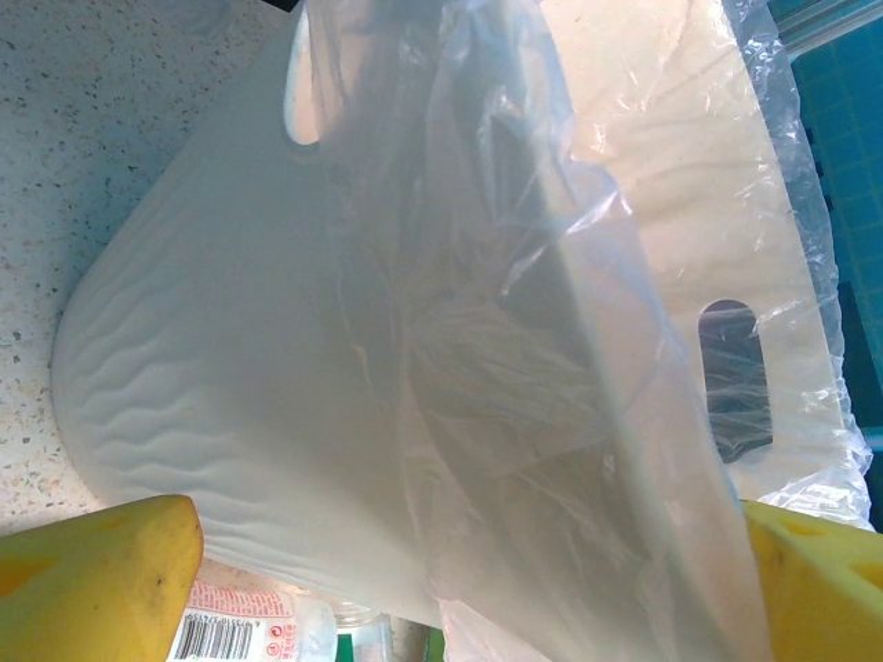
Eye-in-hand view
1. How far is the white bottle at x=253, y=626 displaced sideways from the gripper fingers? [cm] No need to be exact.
My estimate is 10 cm to the left.
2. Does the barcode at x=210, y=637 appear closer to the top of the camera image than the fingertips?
No.
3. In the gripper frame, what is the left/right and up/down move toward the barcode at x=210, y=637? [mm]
Move 111 mm to the left and 169 mm down.
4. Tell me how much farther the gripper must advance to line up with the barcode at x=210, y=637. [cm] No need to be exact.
It's 9 cm.
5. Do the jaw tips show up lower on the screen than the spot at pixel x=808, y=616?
No.
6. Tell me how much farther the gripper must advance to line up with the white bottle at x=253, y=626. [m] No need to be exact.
0.10 m.
